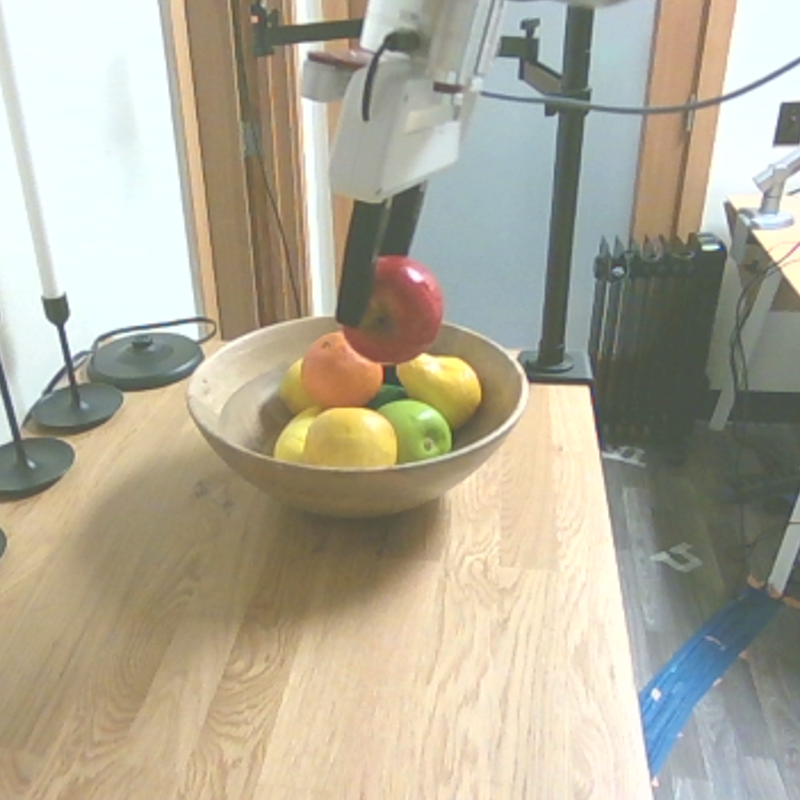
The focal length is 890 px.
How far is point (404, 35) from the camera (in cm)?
53.7
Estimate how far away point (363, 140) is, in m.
0.53
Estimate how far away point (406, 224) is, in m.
0.67
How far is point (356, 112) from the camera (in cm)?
52.9
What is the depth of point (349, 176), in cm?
54.1
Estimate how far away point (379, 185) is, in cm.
54.2
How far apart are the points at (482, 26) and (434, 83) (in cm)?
4.3
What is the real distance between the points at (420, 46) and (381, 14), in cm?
3.4
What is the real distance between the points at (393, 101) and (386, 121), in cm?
1.2
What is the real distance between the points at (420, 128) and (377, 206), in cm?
5.6
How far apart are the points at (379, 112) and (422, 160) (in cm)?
9.5
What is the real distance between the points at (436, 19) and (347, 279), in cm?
17.6
